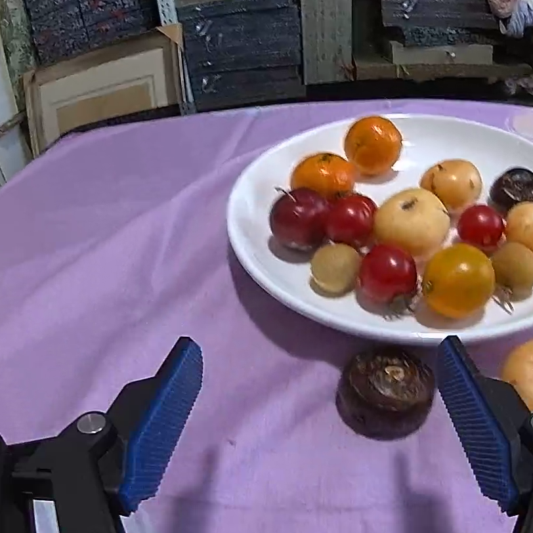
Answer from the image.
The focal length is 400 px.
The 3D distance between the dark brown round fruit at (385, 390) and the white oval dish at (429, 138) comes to 10.0 in.
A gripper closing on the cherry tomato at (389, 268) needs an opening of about 1.2 in.
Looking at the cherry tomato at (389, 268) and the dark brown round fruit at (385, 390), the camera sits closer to the dark brown round fruit.
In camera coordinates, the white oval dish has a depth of 13.8 in.
